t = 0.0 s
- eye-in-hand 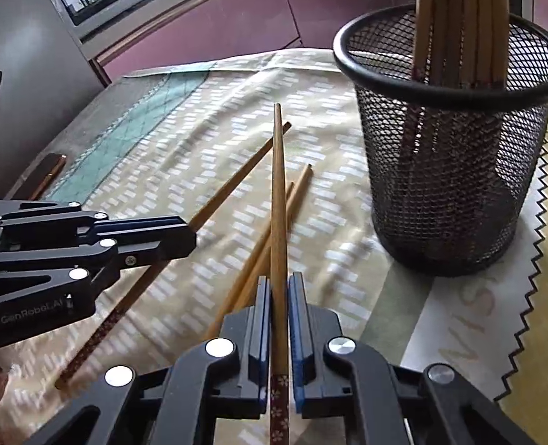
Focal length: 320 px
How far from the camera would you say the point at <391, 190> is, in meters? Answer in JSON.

{"answer_m": 0.120}

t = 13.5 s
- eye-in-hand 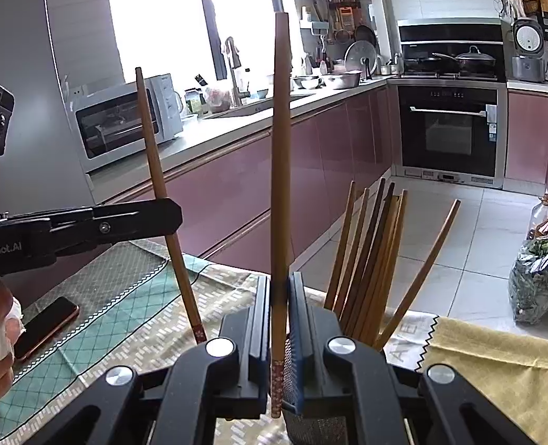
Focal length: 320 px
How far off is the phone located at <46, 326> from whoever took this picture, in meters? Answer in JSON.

{"answer_m": 0.413}

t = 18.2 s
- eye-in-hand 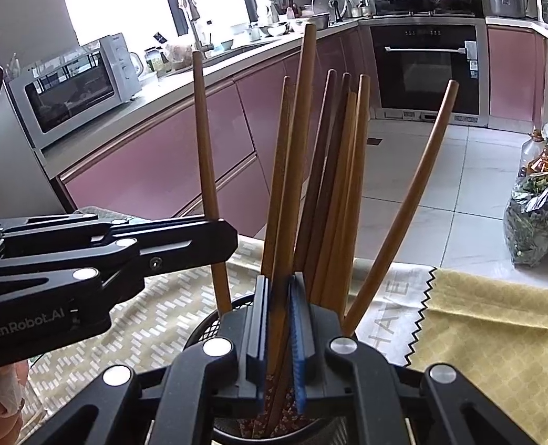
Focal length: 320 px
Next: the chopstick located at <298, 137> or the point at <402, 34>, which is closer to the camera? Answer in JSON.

{"answer": "chopstick located at <298, 137>"}

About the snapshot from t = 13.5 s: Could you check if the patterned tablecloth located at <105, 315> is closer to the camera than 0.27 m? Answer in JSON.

{"answer": false}

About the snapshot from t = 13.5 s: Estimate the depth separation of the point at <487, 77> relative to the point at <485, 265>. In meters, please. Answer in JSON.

{"answer_m": 0.348}

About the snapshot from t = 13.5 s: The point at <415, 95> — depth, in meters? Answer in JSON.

{"answer_m": 2.029}

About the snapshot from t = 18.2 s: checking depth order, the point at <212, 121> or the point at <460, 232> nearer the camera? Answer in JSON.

{"answer": "point at <212, 121>"}

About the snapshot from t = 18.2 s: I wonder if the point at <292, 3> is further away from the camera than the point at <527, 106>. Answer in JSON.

{"answer": true}

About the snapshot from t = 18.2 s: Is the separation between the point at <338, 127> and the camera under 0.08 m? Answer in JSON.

{"answer": false}

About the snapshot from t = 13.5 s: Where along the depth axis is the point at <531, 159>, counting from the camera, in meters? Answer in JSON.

{"answer_m": 1.669}

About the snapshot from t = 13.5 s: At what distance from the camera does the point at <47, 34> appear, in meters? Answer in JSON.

{"answer_m": 0.492}

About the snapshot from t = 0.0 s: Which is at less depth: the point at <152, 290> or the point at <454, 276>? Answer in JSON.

{"answer": "point at <454, 276>"}

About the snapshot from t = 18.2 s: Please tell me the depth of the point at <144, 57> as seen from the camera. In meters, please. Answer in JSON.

{"answer_m": 1.352}

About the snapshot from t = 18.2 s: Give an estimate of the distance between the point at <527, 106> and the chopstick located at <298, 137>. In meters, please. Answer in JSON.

{"answer_m": 2.317}

